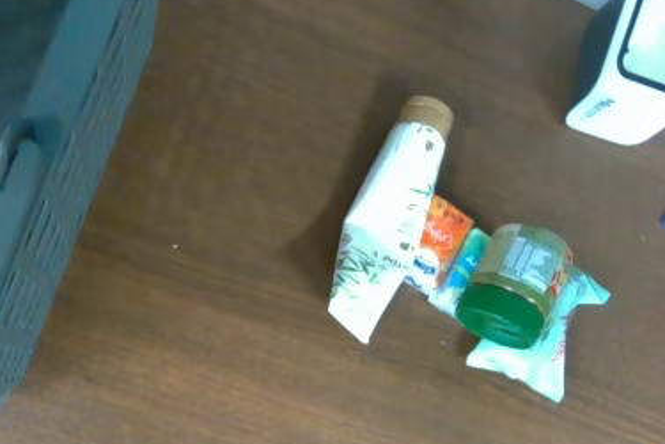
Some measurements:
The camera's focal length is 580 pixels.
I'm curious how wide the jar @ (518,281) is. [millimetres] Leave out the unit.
64

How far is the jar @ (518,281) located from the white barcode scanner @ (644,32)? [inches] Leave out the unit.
10.8

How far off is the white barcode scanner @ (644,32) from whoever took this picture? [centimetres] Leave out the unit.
50.7

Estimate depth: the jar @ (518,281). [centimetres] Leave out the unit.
43.4

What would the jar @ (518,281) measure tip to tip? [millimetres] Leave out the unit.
94

